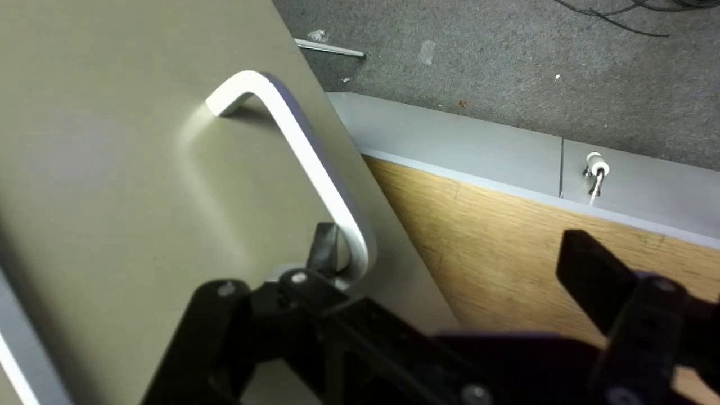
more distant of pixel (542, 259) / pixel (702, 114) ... pixel (702, 114)
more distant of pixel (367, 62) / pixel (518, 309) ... pixel (367, 62)
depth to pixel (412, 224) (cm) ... 38.9
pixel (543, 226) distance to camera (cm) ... 33.8
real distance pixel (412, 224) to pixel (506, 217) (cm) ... 8.5
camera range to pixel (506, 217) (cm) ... 34.9
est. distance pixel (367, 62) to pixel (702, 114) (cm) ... 88.6
